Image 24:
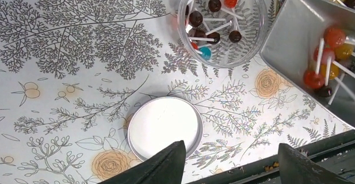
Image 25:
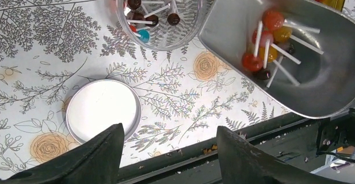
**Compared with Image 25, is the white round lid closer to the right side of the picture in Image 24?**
yes

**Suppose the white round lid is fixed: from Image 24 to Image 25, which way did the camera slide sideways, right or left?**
right

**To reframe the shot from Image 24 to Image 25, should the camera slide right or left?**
right

